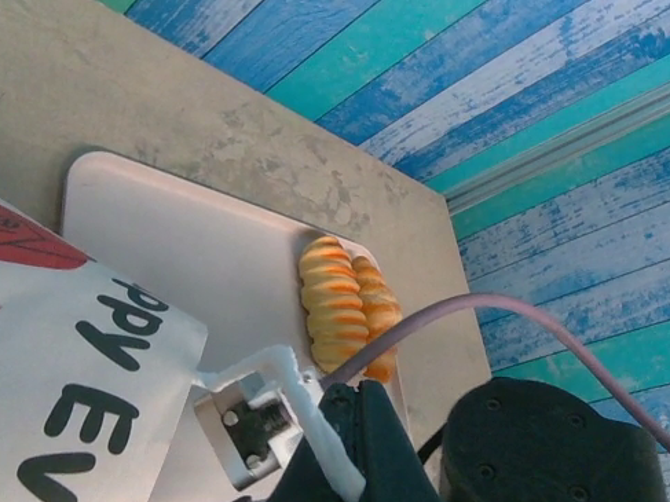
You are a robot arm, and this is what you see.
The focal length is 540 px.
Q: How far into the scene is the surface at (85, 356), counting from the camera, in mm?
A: 140 millimeters.
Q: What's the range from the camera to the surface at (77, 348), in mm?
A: 140 millimeters.
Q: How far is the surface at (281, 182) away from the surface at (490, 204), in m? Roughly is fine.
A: 0.50 meters.
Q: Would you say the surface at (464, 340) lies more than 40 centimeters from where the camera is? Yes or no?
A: Yes.
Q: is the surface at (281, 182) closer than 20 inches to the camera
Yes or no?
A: No.
